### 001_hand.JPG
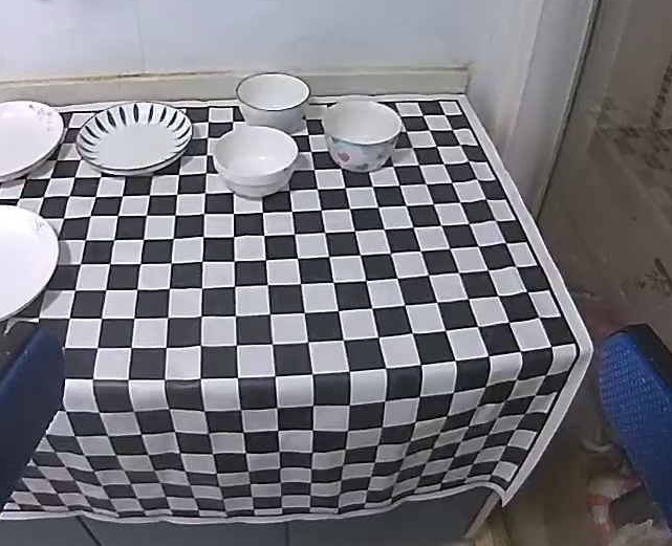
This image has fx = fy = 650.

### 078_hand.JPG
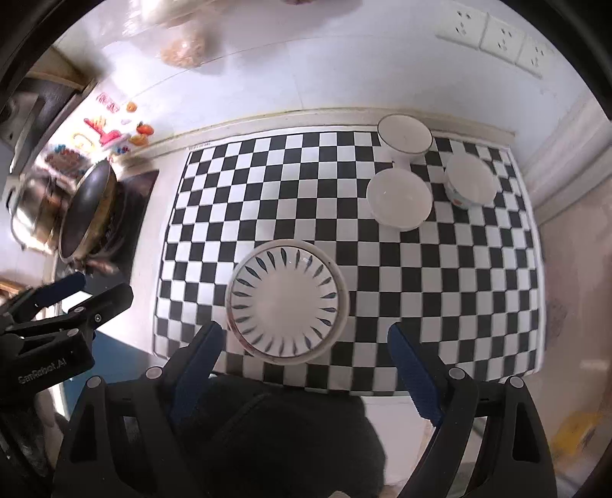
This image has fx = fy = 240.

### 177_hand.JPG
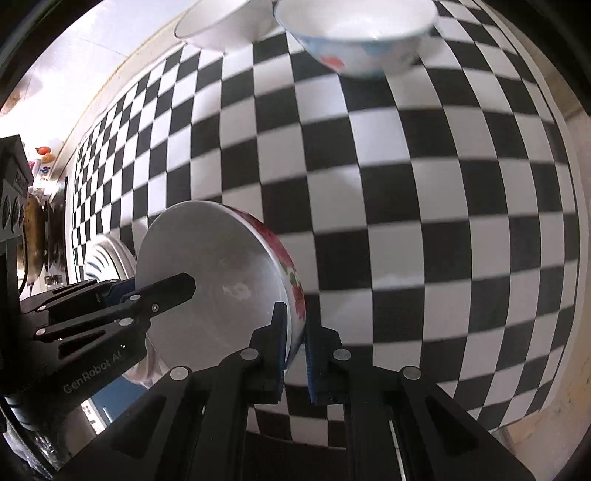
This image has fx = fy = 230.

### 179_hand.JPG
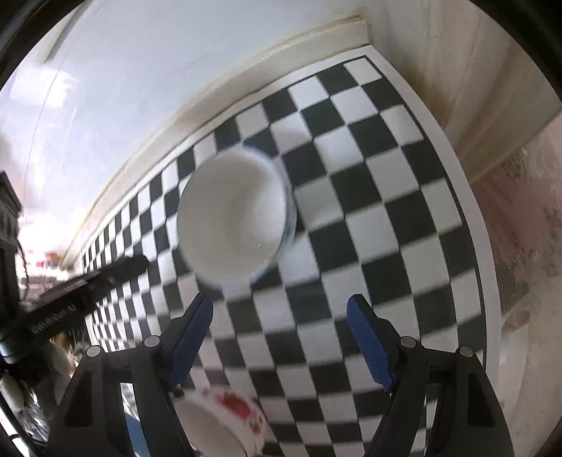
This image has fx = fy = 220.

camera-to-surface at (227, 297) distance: 26.5 centimetres
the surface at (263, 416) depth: 21.0 centimetres
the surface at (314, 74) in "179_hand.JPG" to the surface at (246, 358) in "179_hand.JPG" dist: 38.9 centimetres
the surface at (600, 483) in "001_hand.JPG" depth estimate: 100.3 centimetres
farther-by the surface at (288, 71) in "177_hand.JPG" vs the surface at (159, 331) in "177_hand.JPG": 2.8 centimetres
